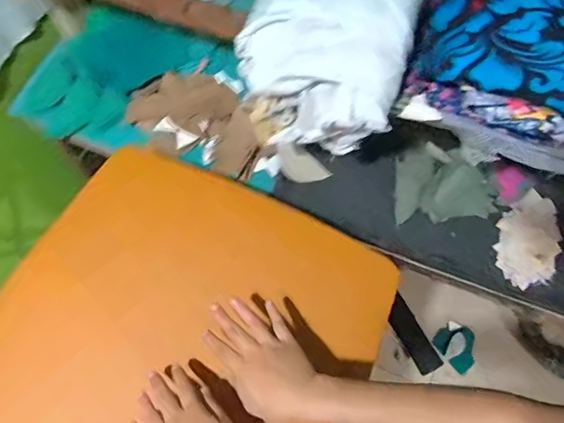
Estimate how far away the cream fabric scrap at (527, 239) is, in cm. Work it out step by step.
Opposite edges: (528, 190), (528, 287)
Actual span: about 15.7 cm
Span in pixels = 287 - 190 = 97 px
Focal length: about 460 px
Depth = focal length * actual span / span in pixels = 460 * 15.7 / 97 = 74.5 cm
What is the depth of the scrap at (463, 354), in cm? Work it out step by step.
Opposite edges: (440, 328), (472, 366)
Actual span: about 13.8 cm
Span in pixels = sqrt((472 - 440)^2 + (366 - 328)^2) = 50 px
Depth = focal length * actual span / span in pixels = 460 * 13.8 / 50 = 127.0 cm
